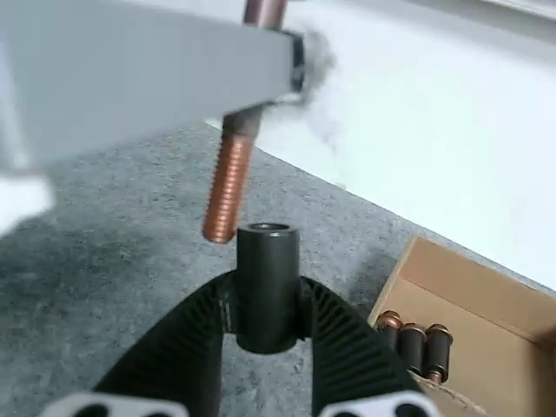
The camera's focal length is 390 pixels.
Question: which one is more distant point (518,226) or point (278,80)
Answer: Point (518,226).

Question: which one is more distant point (213,298) or point (443,61)
Answer: Point (443,61).

Question: which one is more distant point (321,212) or point (529,380)
Answer: Point (321,212).

Question: how far point (153,321) from point (278,80)
Roughly is fine.
Answer: About 0.22 meters.

Question: How far is point (153,321) from where the picture was taken? Roughly is fine.
Answer: About 0.27 meters.

